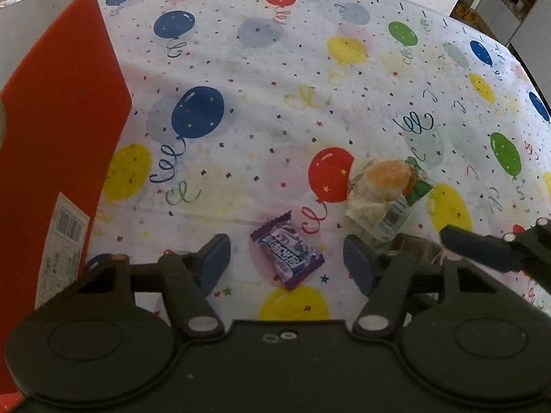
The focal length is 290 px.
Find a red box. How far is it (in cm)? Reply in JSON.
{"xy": [51, 126], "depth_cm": 10.4}
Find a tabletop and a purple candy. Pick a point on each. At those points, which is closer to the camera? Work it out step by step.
Tabletop: pixel (257, 95), depth ≈ 21.6 cm
Purple candy: pixel (287, 255), depth ≈ 15.8 cm
Comparison: 15.8 < 21.6
Closer to the camera: purple candy
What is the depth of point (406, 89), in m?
0.248
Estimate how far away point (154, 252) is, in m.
0.153
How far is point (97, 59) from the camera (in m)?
0.134
